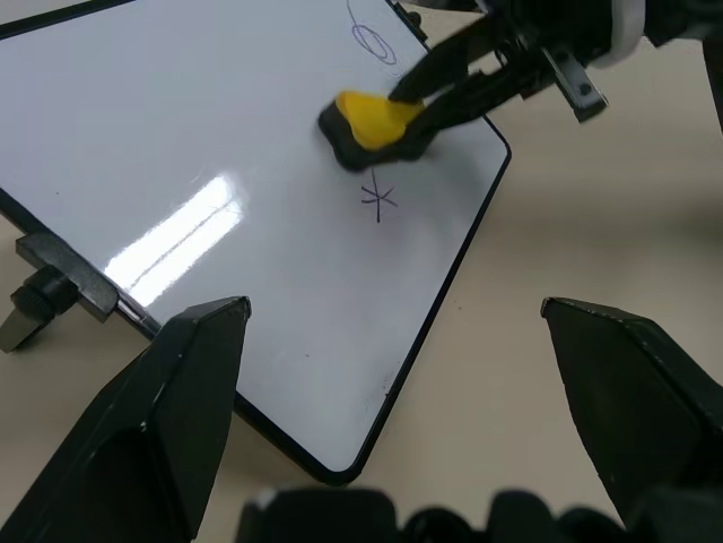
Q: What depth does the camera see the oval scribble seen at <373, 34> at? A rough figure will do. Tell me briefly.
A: I'd estimate 29 centimeters.
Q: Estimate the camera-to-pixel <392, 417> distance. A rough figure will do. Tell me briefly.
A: 20 centimeters, roughly.
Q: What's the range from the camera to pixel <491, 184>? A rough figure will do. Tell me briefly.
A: It's roughly 30 centimeters from the lens.
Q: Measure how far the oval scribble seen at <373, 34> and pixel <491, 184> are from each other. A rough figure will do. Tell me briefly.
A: 13 centimeters or so.
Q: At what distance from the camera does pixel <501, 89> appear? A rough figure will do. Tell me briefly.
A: The depth is 21 centimeters.
